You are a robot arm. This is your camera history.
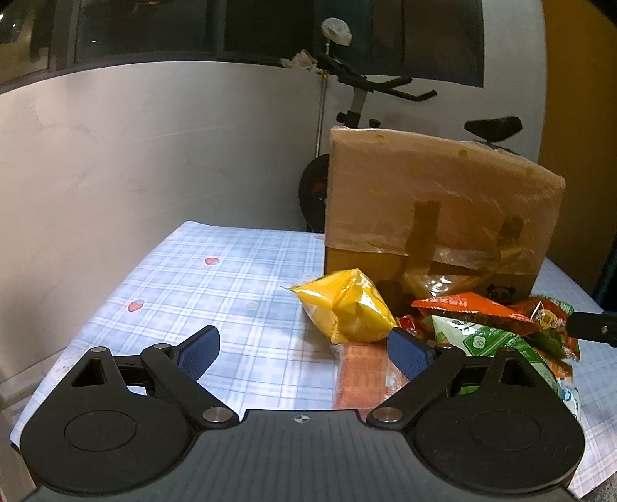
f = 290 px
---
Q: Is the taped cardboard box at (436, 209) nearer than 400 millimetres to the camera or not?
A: Yes.
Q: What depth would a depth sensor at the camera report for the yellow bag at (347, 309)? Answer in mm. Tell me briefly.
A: That's 270 millimetres.
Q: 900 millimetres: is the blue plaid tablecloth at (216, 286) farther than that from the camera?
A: No.
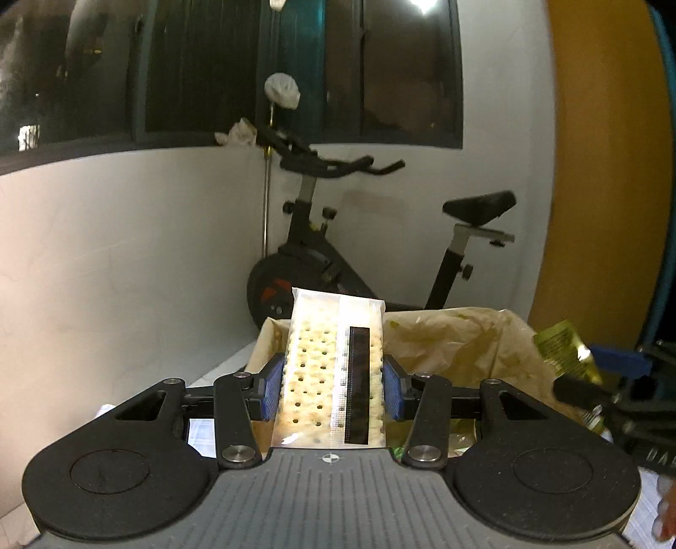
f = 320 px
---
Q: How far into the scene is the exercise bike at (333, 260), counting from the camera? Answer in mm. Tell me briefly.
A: It's roughly 1189 millimetres from the lens.
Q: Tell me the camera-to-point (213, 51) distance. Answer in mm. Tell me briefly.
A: The camera is 1128 millimetres from point (213, 51).
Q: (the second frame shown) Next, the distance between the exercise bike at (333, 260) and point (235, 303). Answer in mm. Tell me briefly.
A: Somewhere around 556 millimetres.
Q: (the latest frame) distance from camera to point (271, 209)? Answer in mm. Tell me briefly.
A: It's 1543 millimetres away.
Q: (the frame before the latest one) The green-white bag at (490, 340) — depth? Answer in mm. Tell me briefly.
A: Approximately 196 millimetres.
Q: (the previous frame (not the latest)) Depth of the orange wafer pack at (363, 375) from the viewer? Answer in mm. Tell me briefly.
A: 229 millimetres or so.
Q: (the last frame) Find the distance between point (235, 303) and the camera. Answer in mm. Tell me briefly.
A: That's 1437 millimetres.
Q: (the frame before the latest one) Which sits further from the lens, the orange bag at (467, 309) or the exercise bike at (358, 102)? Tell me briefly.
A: I think the exercise bike.
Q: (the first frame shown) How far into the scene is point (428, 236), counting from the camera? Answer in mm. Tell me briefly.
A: I'd say 302 millimetres.
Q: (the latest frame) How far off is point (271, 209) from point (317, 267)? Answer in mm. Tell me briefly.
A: roughly 540 millimetres
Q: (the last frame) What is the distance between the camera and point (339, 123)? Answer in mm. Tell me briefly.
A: 1405 millimetres, roughly.
